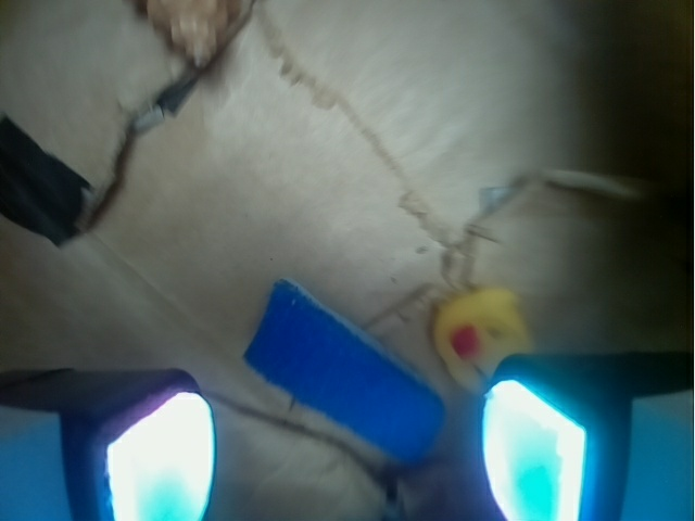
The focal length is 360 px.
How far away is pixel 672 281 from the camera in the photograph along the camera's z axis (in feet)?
0.398

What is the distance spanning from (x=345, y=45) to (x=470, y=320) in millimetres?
101

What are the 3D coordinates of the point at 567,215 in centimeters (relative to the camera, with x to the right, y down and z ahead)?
(8.5, -1.8, 12.4)

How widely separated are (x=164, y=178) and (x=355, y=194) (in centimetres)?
6.6

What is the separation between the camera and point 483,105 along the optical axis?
12.1cm

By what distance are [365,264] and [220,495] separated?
0.109 metres

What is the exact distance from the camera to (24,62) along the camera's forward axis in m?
0.109

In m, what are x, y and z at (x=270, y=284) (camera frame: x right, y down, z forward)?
(-0.021, 0.007, 0.129)

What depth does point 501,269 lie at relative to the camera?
129mm

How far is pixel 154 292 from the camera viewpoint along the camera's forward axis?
0.127m

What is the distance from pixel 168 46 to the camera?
0.367ft

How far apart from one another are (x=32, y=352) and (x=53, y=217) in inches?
2.10

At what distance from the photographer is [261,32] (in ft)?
0.374

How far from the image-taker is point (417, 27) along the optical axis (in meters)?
0.116

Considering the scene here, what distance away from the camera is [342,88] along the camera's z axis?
0.119 meters

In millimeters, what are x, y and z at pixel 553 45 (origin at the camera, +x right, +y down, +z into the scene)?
(78, -77, 116)

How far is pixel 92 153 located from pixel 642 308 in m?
0.204
